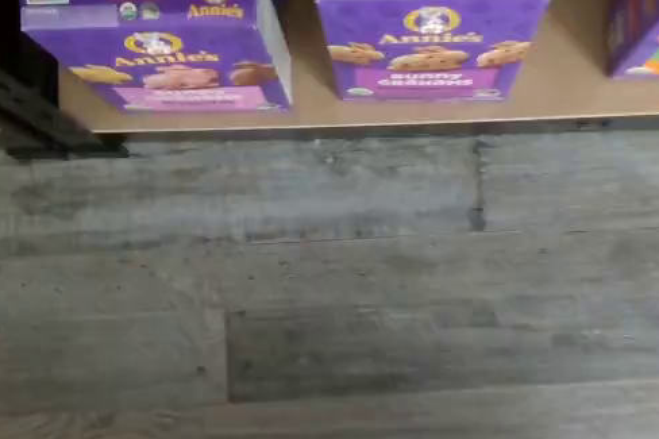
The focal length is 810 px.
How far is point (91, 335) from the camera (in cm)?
73.4
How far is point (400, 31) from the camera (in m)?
0.53
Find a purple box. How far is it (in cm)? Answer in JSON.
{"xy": [438, 34], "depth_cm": 53.1}
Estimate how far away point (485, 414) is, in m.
0.73
